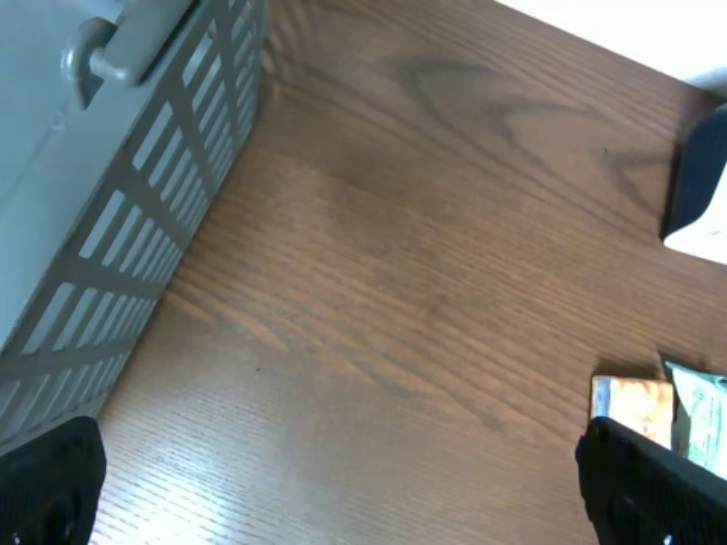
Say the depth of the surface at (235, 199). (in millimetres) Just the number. 384
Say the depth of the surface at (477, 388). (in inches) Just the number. 15.4
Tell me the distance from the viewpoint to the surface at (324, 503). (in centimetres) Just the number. 36.2
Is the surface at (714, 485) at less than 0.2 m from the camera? yes
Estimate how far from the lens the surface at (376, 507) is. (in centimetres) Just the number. 36.7
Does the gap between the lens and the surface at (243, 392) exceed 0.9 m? no
